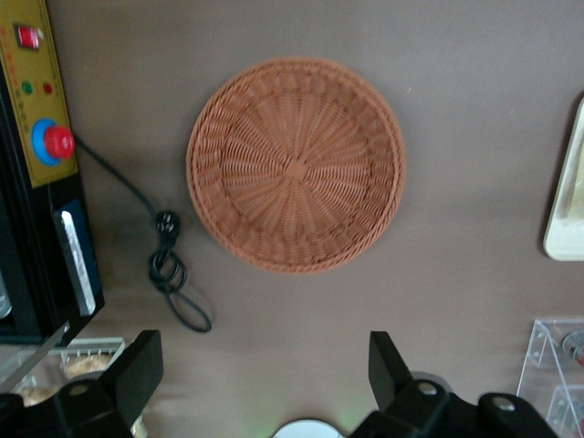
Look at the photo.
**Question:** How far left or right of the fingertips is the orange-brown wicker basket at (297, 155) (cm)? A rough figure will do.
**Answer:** right 2 centimetres

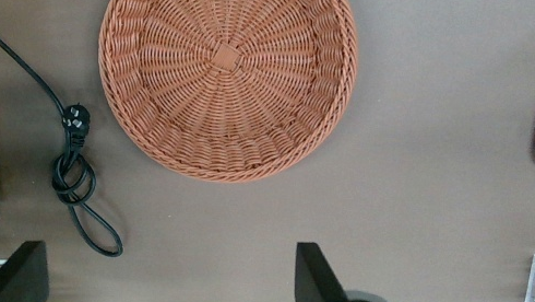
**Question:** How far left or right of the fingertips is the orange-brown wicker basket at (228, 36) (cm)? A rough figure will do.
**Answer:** right 4 centimetres

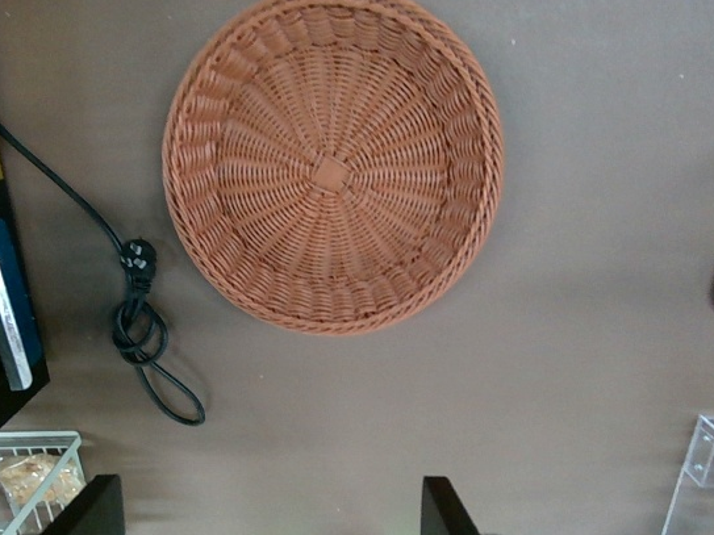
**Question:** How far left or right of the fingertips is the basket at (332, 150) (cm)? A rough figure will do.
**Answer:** right 3 centimetres

